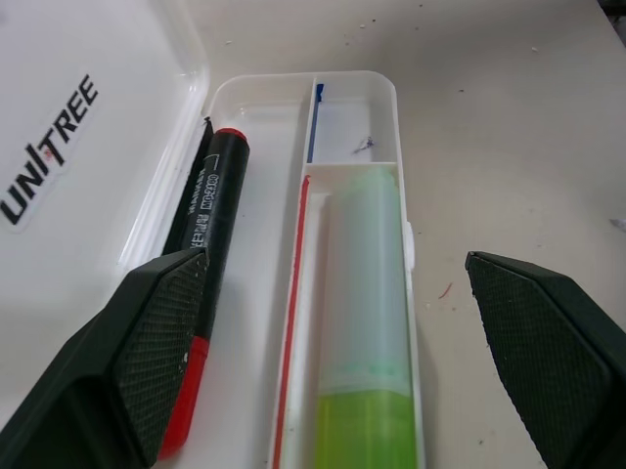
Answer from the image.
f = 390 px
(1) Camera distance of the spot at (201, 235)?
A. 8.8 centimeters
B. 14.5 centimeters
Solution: B
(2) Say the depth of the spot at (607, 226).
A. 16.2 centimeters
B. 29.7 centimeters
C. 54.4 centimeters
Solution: A
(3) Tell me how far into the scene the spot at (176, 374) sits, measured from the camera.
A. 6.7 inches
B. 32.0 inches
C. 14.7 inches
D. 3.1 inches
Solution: D
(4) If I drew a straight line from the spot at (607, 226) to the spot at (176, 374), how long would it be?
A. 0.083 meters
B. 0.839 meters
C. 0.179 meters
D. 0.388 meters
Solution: C
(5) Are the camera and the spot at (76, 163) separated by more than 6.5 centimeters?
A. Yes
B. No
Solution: A
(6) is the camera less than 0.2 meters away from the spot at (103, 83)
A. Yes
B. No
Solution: A
